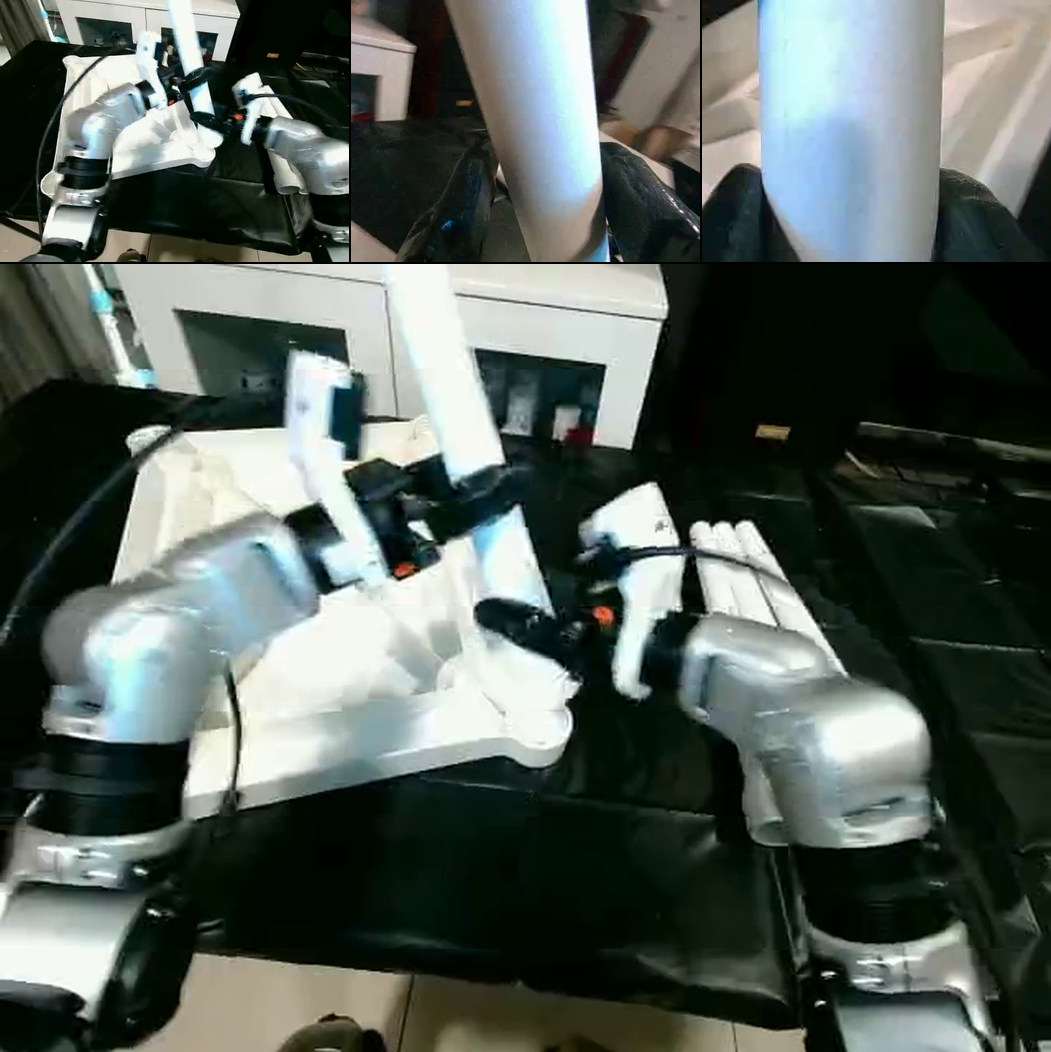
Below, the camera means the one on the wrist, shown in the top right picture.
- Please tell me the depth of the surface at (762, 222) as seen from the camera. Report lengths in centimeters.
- Roughly 8.6 centimeters.
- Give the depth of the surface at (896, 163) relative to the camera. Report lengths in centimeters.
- It's roughly 8.3 centimeters from the lens.
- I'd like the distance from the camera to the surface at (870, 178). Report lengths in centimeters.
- About 8.1 centimeters from the camera.
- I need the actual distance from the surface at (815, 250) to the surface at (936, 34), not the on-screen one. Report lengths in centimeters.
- Around 5.1 centimeters.
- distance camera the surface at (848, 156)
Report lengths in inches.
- Roughly 3.2 inches.
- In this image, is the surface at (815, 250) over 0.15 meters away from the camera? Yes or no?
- No
